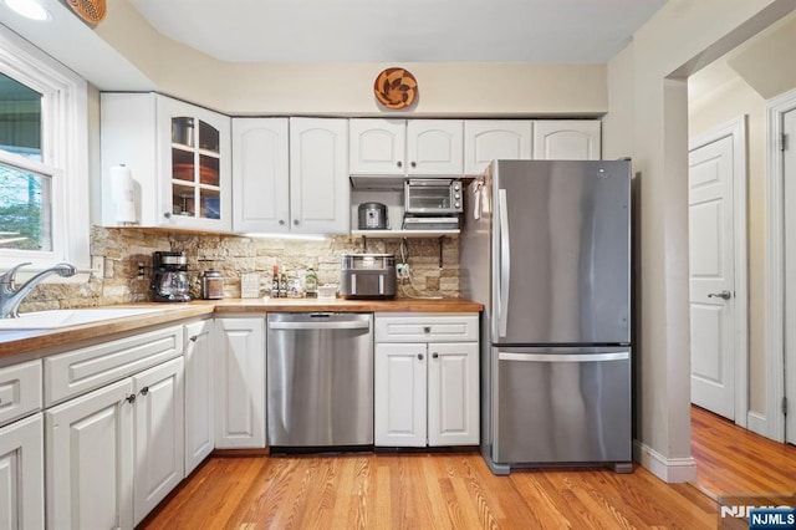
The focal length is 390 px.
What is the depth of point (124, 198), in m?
2.238
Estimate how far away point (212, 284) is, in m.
2.706
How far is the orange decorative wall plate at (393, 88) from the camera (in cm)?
257.2
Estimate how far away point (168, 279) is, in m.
2.529
